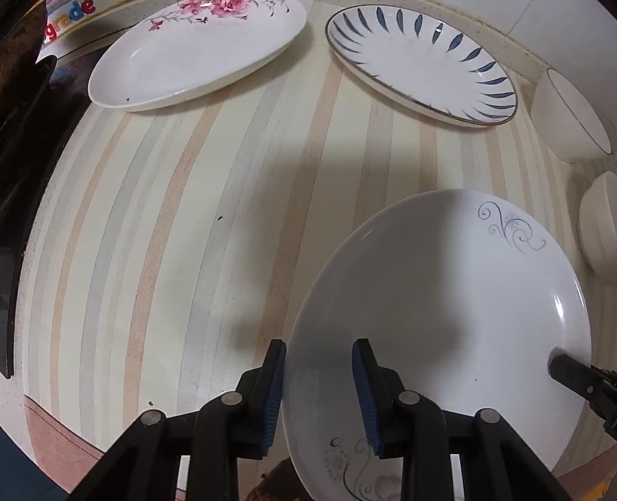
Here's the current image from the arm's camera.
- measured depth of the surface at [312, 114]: 18.0 cm
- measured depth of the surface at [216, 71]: 19.2 cm
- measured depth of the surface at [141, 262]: 14.9 cm
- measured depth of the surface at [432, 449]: 4.9 cm
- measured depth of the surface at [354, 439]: 10.1 cm
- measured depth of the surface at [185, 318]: 14.2 cm
